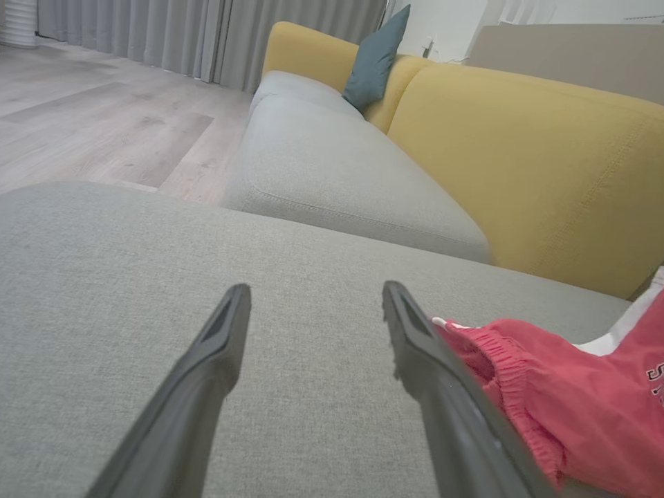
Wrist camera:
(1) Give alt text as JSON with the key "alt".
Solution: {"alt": "A gripper over a grey and yellow sofa with a red and white garment lying on it"}
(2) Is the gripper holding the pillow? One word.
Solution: No
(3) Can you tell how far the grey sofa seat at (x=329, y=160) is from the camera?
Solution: 75.8 cm
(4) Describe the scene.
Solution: Two dark gripper fingers reach over a grey sofa seat, with a red and white garment lying at the right. The sofa has yellow backrests and a teal pillow at its far end. Behind it are pale wood-look flooring and grey curtains.
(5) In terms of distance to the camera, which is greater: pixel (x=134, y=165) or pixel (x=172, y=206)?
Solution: pixel (x=134, y=165)
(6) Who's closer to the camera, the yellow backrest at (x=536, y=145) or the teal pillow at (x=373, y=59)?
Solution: the yellow backrest
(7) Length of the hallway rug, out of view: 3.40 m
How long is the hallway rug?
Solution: 3.40 m
